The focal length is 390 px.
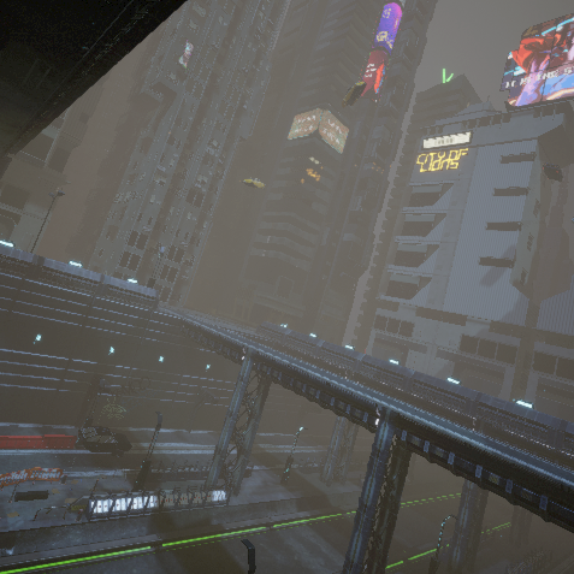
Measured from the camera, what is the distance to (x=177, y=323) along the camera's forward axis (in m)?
42.8

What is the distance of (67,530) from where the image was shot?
78.7 ft

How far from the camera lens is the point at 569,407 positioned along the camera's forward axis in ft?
166

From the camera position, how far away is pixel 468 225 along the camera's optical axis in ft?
213

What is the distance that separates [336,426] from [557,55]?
68.7 metres

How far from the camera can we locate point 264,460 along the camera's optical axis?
44193mm

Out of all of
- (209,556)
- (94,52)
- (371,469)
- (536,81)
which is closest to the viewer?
(94,52)

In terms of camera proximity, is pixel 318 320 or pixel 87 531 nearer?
pixel 87 531

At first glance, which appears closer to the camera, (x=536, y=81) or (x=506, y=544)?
(x=506, y=544)

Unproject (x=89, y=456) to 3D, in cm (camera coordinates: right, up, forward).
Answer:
(-1609, -1362, 3263)

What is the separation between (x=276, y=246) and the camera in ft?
237

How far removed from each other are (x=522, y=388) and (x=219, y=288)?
52934 mm

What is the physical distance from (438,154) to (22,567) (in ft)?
254

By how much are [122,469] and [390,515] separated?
19744 millimetres

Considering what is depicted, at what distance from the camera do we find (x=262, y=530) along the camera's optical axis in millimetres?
32183

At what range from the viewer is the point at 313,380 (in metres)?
27.8

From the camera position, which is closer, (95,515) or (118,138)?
(95,515)

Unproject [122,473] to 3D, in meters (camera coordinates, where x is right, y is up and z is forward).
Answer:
(-13.00, -14.48, 31.72)

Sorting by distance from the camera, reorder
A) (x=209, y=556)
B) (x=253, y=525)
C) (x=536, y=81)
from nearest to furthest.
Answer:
1. (x=209, y=556)
2. (x=253, y=525)
3. (x=536, y=81)

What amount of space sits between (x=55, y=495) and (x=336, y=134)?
7217cm

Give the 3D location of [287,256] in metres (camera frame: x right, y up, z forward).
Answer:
(-0.03, 6.02, 73.28)

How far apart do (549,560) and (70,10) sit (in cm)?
5615

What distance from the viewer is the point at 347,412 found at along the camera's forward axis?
25.5m
